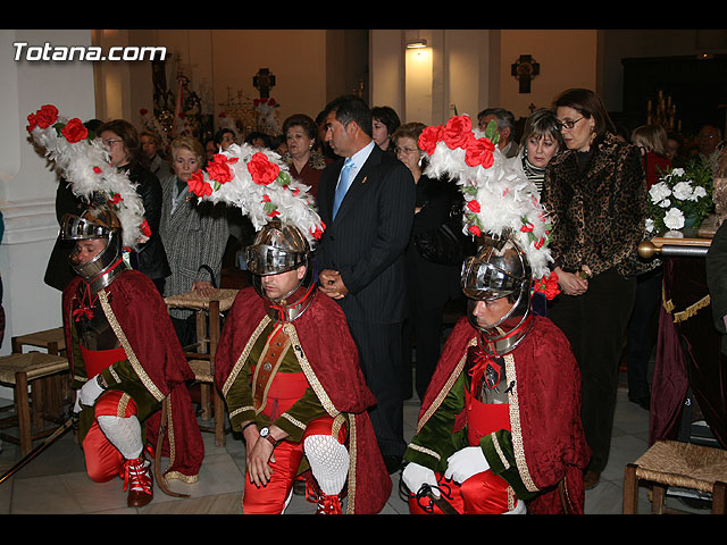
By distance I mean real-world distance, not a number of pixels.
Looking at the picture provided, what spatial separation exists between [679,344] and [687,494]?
0.71m

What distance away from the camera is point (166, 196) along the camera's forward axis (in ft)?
18.1

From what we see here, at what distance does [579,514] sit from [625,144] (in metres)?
1.75

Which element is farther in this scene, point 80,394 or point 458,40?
point 458,40

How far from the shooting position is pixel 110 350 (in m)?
3.97

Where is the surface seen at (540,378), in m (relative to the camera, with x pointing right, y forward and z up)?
(0.69, 2.91, -0.41)

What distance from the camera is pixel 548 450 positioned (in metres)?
2.87

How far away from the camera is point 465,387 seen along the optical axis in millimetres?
3143

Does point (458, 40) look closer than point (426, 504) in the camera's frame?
No

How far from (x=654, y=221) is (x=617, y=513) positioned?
1.47 metres

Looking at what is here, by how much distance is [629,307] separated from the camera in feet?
12.3

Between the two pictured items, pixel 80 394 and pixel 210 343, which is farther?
pixel 210 343

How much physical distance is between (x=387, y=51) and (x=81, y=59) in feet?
17.4

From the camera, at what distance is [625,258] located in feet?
12.0

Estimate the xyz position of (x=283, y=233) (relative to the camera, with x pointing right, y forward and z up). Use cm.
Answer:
(-35, 331, 17)

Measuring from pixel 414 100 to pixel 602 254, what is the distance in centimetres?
681

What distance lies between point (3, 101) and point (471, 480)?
4430 millimetres

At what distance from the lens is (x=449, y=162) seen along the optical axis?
2805mm

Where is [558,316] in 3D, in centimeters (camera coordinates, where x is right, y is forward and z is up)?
(100, 382, -22)

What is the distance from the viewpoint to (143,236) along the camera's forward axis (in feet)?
13.9

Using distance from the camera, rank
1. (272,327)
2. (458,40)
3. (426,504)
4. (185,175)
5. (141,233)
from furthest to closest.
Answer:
(458,40) → (185,175) → (141,233) → (272,327) → (426,504)

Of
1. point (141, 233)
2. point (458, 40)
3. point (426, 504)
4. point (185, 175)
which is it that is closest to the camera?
point (426, 504)

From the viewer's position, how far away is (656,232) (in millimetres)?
3820
